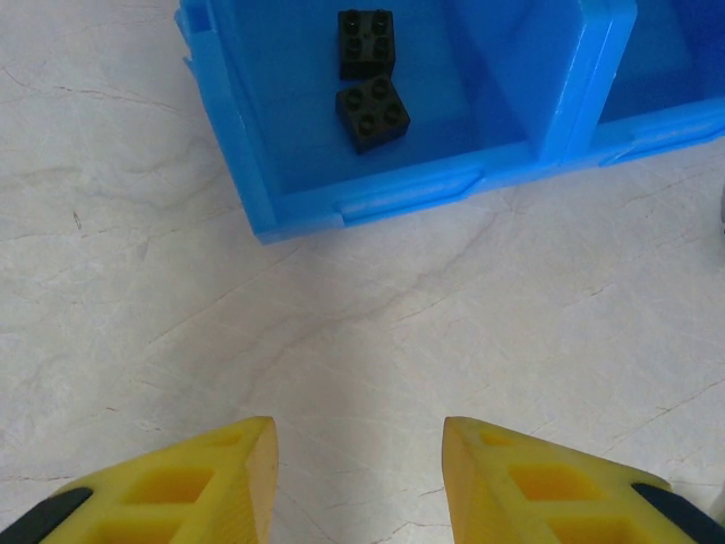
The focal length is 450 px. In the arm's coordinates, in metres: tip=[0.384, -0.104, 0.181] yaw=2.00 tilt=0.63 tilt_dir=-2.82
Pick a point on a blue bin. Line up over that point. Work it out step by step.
Blue bin: pixel (522, 91)
Where the gripper would land: (335, 383)
Error right in the picture ≈ 0.086 m
Error up in the picture ≈ 0.139 m
Picture right, in the arm's axes = (cos(yaw), sin(yaw)) = (cos(2.00), sin(2.00)) = (-0.416, 0.909)
Picture up, in the arm's axes = (-sin(yaw), cos(yaw)) = (-0.909, -0.416)
Move = error right · picture right + error up · picture up = 0.086 · (-0.416, 0.909) + 0.139 · (-0.909, -0.416) = (-0.162, 0.020) m
Target = tip + move = (0.384, -0.104) + (-0.162, 0.020) = (0.222, -0.084) m
Distance to move = √((-0.162)² + 0.020²) = 0.163 m
Lined up to begin with (within 0.02 m)? 0.163 ≥ 0.02, so no
